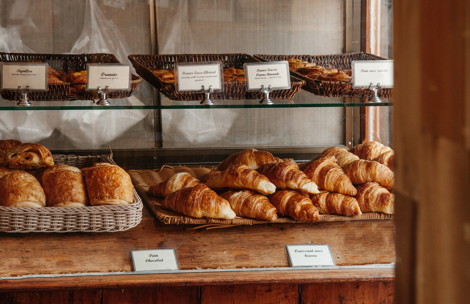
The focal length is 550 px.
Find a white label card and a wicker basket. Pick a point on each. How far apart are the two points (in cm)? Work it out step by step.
White label card: pixel (309, 255), depth: about 100.4 cm
Wicker basket: pixel (180, 218), depth: about 106.8 cm
Difference across the image: about 24.9 cm
Depth difference = 106.8 - 100.4 = 6.4 cm
Distance = sqrt(difference across the image^2 + depth difference^2) = sqrt(24.9^2 + 6.4^2) = 25.7 cm
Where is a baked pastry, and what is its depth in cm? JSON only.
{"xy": [198, 203], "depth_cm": 106.4}
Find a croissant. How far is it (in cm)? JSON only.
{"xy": [239, 179], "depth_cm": 111.3}
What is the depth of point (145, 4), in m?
1.408
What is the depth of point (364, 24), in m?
1.476
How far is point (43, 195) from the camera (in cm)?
105.6
